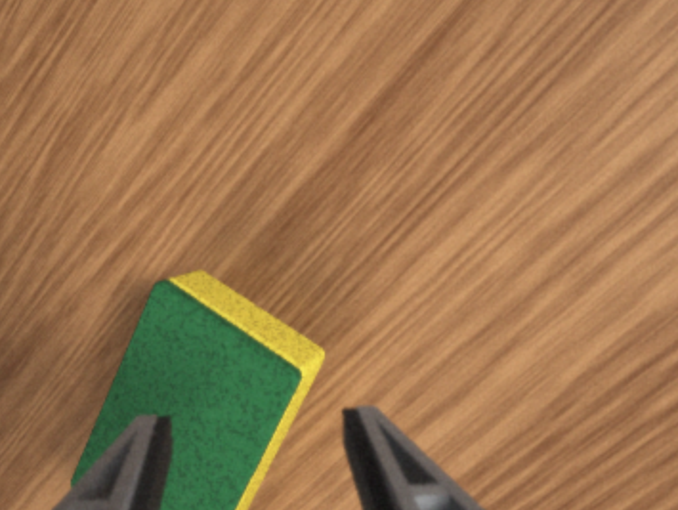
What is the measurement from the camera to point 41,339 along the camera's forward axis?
0.241 m

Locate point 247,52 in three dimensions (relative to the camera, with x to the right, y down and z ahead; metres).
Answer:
(-0.035, -0.076, 0.195)

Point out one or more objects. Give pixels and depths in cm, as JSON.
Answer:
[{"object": "sponge", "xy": [214, 409], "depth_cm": 18.3}]

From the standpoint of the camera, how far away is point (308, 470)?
0.686ft

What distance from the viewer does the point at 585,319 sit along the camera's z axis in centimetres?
17.6

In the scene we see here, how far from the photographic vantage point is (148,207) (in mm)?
216

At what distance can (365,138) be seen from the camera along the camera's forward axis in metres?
0.187

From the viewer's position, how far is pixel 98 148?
8.64 inches

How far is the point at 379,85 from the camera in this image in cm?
18.3

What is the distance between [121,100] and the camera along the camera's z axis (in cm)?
21.3
